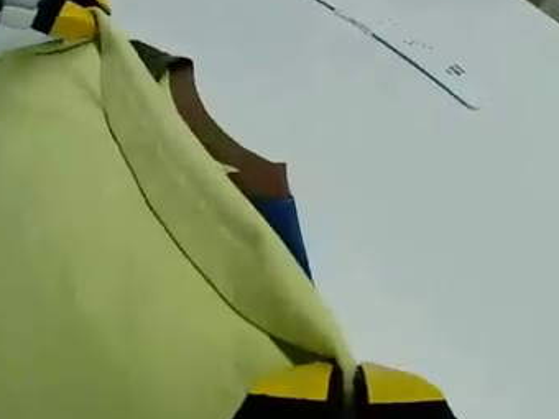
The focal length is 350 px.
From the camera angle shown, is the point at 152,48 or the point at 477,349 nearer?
the point at 477,349

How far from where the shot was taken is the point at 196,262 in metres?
0.15

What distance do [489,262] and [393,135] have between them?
0.315 ft

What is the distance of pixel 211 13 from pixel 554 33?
56.4 cm

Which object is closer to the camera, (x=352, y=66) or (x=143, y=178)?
(x=143, y=178)

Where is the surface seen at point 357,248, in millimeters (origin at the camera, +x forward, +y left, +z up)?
(158, -36, -19)

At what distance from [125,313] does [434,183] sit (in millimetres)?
172

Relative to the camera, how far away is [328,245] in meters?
0.16

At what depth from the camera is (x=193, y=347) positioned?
0.13m

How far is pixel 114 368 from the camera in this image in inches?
4.67

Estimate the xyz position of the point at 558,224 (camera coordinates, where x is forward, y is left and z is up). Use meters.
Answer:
(0.171, -0.178, -0.011)

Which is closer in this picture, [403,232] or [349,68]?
[403,232]

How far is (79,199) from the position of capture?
0.508 ft

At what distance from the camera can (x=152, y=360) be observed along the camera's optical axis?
122mm

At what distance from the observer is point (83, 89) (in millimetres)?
194

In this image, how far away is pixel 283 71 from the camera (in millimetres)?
230

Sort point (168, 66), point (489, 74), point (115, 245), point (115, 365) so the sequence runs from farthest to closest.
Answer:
1. point (489, 74)
2. point (168, 66)
3. point (115, 245)
4. point (115, 365)

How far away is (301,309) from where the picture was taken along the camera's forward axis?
12.6 centimetres

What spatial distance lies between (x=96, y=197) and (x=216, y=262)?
2.84 inches

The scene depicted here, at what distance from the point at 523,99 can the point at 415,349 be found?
0.852ft

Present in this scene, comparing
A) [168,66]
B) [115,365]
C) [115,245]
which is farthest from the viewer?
[168,66]

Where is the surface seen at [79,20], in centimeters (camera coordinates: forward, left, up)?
(20.7, 16.2, 14.1)

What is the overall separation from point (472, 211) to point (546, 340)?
0.09 metres
